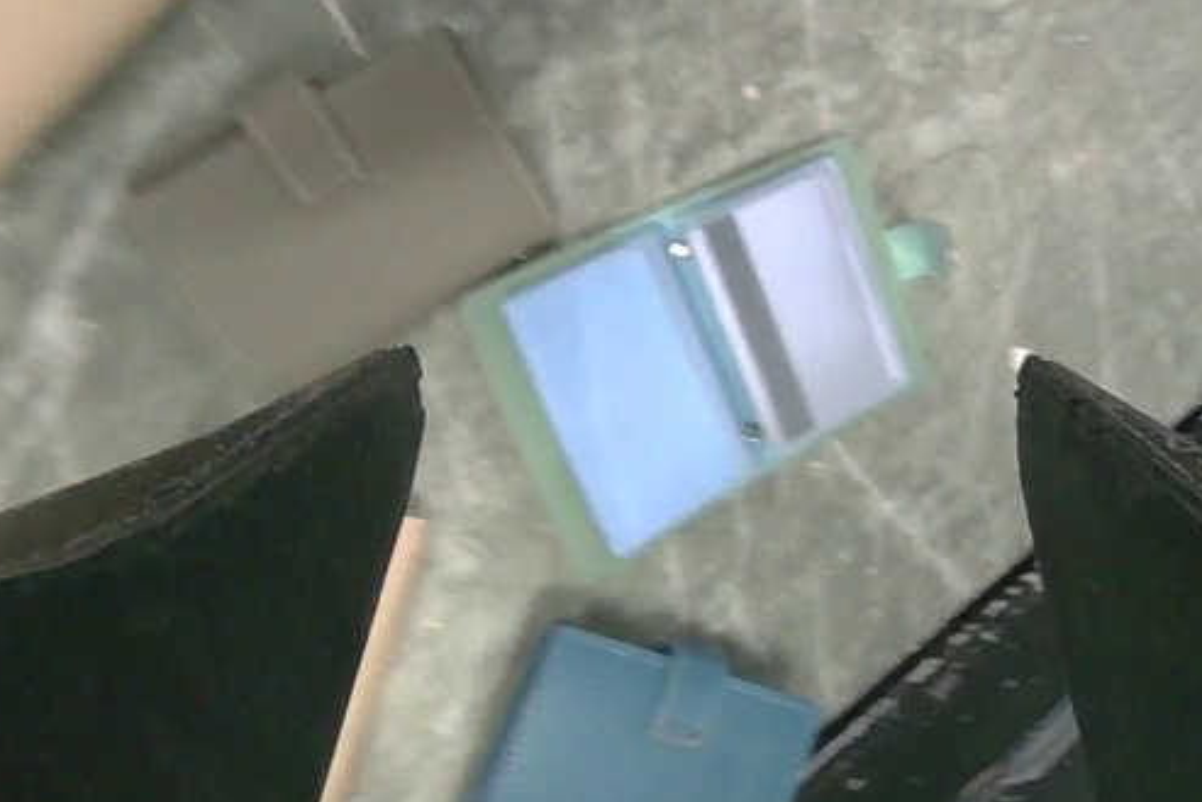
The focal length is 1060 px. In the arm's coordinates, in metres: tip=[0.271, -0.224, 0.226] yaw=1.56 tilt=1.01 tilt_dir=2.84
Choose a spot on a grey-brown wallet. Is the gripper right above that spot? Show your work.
Grey-brown wallet: pixel (318, 227)
Spot straight below the gripper: (470, 339)
Error right in the picture ≈ -0.047 m
Error up in the picture ≈ 0.032 m
Picture right, in the arm's axes = (cos(yaw), sin(yaw)) = (cos(1.56), sin(1.56)) = (0.011, 1.000)
Picture up, in the arm's axes = (-sin(yaw), cos(yaw)) = (-1.000, 0.011)
Move = error right × picture right + error up × picture up = -0.047 × (0.011, 1.000) + 0.032 × (-1.000, 0.011) = (-0.033, -0.047) m
Target = tip + move = (0.271, -0.224) + (-0.033, -0.047) = (0.238, -0.271) m
Length of the move = √((-0.033)² + (-0.047)²) = 0.057 m
Lined up (within 0.02 m)? 0.057 ≥ 0.02, so no
